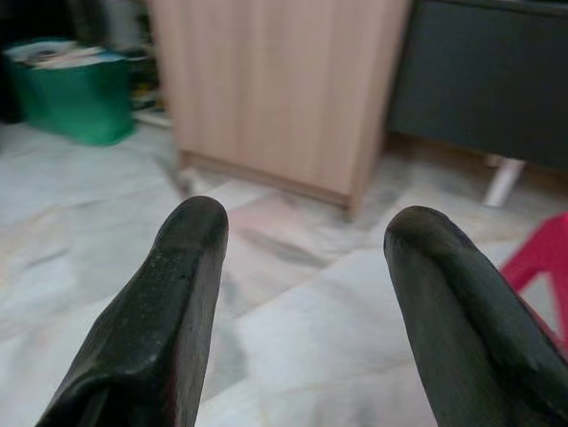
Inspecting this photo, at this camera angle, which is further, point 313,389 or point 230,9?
point 230,9

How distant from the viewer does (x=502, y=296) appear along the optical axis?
0.065m

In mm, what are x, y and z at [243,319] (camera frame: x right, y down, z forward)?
(-90, 231, 848)

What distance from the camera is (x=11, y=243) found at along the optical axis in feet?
3.192

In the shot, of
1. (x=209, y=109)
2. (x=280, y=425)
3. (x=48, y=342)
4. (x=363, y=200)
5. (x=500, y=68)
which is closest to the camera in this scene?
(x=280, y=425)

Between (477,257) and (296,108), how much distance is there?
0.912 meters

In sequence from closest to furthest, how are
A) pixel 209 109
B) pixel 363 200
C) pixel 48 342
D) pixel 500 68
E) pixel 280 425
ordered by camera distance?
pixel 280 425 < pixel 48 342 < pixel 500 68 < pixel 209 109 < pixel 363 200

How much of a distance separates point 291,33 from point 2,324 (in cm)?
88.5

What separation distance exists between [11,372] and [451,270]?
3.058 feet

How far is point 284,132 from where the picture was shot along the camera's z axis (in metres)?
1.000

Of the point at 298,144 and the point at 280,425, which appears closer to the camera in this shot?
the point at 280,425

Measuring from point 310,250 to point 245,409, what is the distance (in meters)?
0.421

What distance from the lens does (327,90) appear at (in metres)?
0.890

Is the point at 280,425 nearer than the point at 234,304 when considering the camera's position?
Yes

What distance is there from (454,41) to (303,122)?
0.390m

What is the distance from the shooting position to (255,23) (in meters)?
0.861

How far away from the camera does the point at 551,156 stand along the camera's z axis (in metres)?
0.953

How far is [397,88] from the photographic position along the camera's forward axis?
3.255 ft

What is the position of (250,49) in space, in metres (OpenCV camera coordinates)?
(-0.080, -0.383, 0.899)

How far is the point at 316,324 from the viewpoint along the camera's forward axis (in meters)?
0.849

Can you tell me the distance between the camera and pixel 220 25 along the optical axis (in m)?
0.890

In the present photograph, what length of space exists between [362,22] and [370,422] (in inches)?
30.39

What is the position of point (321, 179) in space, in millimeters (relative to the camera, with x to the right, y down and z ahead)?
(98, -91, 1049)
